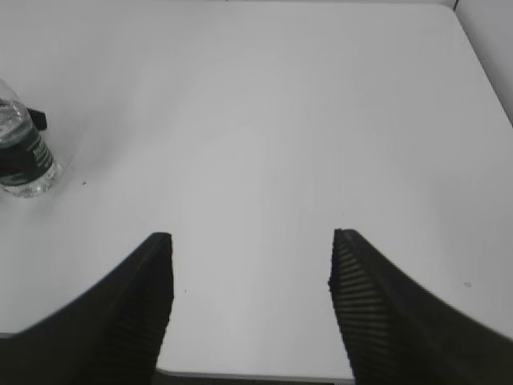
[request] Could you tell me how far to the left or right the cestbon bottle near x=25, y=156 is from the fingers? [m]
[reply] left 0.218
[request] Robot self-check: advance 0.42 meters in gripper direction; still short of the cestbon bottle near x=25, y=156?
[reply] Nope.
